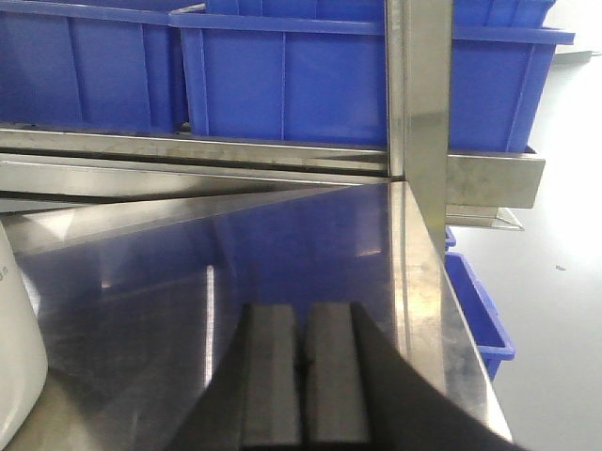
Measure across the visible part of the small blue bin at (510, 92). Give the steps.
Physical size ~ 15.6 cm
Opposite edges: (508, 152), (513, 29)
Size in the image = sqrt((513 - 508)**2 + (152 - 29)**2) = 123 px
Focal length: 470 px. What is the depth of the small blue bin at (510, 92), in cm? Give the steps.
Distance = focal length * physical size / size in the image = 470 * 15.6 / 123 = 59.6 cm
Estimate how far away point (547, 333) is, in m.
1.48
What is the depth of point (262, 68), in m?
0.56
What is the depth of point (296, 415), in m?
0.07
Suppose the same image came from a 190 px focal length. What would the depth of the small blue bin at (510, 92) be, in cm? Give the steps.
Distance = focal length * physical size / size in the image = 190 * 15.6 / 123 = 24.1 cm
